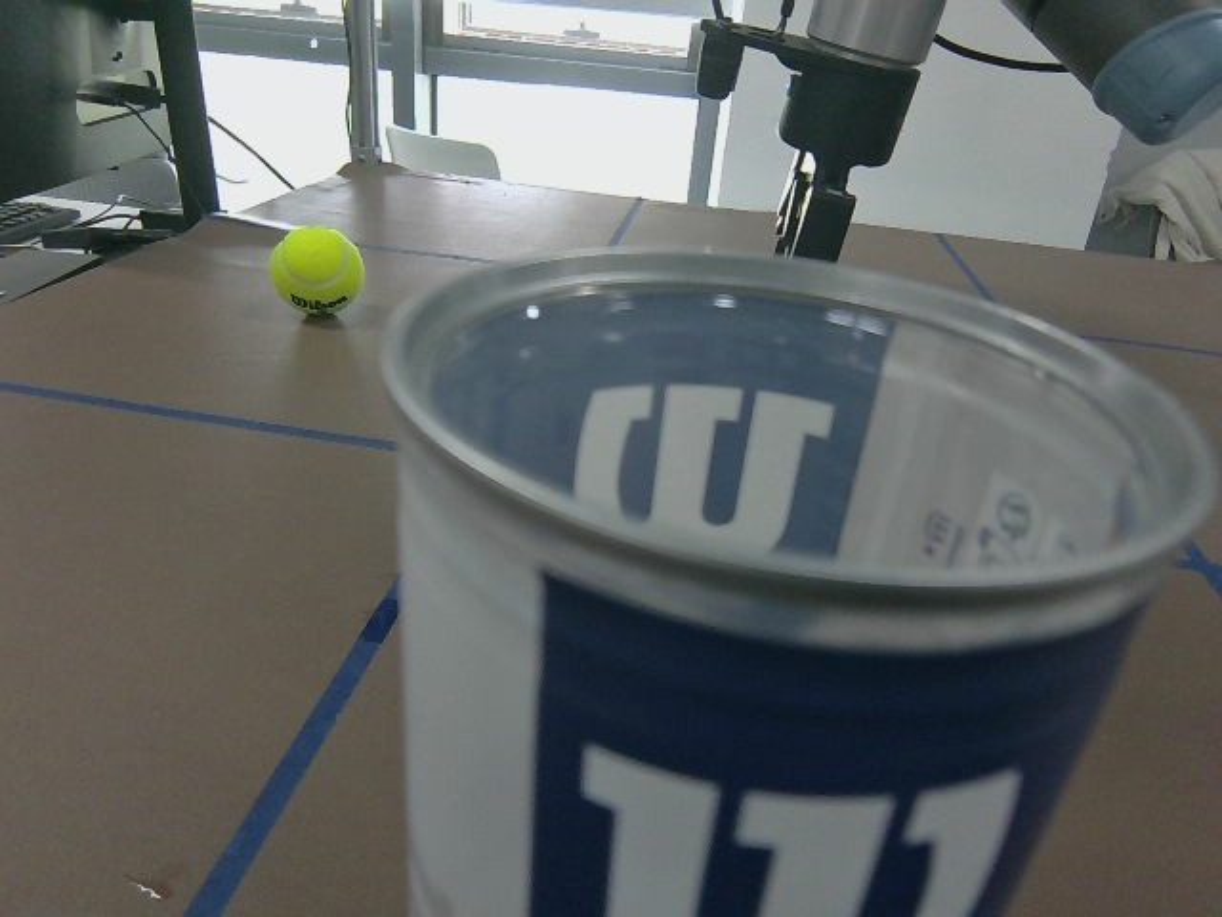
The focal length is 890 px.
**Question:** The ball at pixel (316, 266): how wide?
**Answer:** about 67 millimetres

